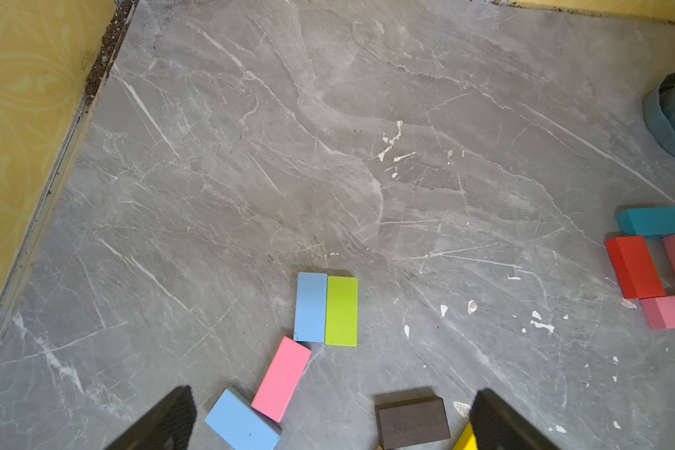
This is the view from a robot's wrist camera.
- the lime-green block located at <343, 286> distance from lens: 27.9 cm
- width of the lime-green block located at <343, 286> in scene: 3.0 cm
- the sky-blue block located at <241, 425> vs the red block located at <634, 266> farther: The red block
